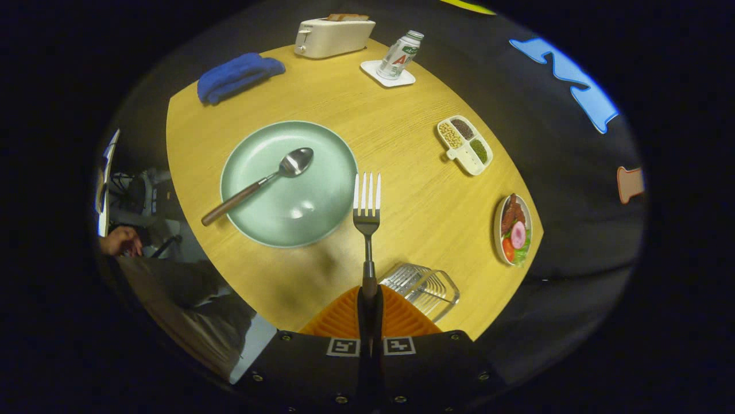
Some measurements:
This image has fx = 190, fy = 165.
<question>distance camera the spot at pixel (510, 128)
Roughly is fine.</question>
<answer>38 cm.</answer>
<question>Find the distance between the spot at pixel (490, 235) and the camera. Roughly is fine.</question>
<answer>37 cm.</answer>
<question>Could you check which is nearer to the camera, the spot at pixel (304, 330) or the spot at pixel (499, 158)?</question>
<answer>The spot at pixel (304, 330).</answer>
